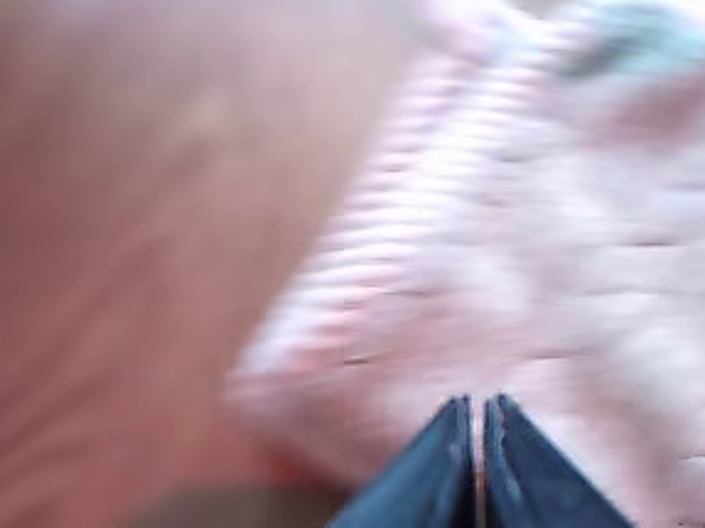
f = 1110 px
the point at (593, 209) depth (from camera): 26.5cm.
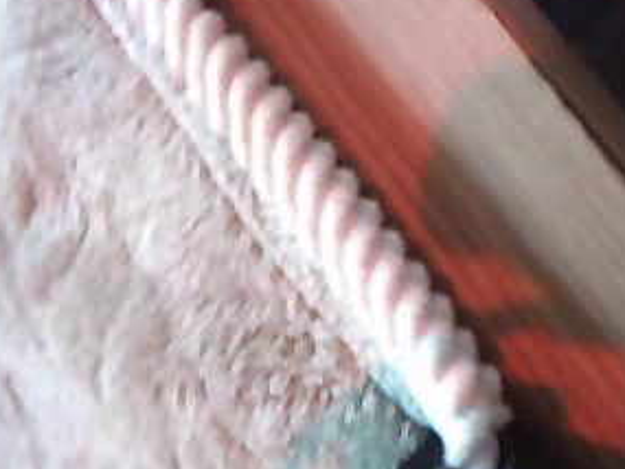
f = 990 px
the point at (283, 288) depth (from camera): 14.0cm.
